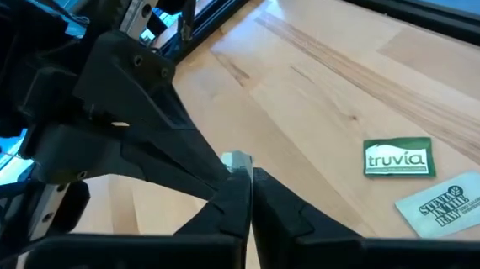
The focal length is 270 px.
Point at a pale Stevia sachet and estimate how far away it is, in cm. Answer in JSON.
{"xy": [449, 204], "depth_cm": 20.7}
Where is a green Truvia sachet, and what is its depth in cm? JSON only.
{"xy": [399, 157], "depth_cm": 24.1}
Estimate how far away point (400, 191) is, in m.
0.23
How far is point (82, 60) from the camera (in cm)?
12.6
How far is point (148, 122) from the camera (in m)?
0.12
